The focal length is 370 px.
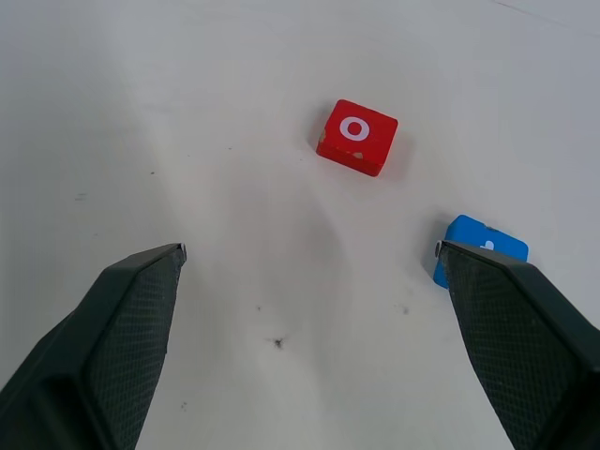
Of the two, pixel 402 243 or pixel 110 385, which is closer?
pixel 110 385

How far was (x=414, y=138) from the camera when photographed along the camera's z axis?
0.187 m

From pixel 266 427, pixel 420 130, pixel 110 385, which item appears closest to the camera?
pixel 110 385

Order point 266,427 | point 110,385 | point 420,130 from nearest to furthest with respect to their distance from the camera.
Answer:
point 110,385
point 266,427
point 420,130

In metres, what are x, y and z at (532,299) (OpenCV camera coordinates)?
(0.043, 0.014, 0.066)

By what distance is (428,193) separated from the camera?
175 millimetres

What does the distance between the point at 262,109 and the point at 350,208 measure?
2.58 inches

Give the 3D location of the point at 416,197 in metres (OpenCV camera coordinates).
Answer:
(0.057, -0.013, 0.174)

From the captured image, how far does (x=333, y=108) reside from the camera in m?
0.186

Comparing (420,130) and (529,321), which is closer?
(529,321)

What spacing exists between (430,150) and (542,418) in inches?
5.70

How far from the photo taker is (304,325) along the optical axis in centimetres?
14.6

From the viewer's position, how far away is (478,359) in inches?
3.23

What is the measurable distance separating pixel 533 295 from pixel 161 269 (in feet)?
0.252

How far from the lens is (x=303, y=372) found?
5.45 inches

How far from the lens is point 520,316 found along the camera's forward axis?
68 mm

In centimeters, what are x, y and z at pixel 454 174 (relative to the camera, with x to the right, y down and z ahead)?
(7.8, -2.4, 18.2)

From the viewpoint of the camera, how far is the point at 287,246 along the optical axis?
0.157 metres

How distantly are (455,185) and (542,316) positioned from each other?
0.412 ft

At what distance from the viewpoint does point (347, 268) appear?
15.6 centimetres

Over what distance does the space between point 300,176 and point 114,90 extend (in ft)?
0.321

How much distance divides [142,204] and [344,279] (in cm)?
9.1
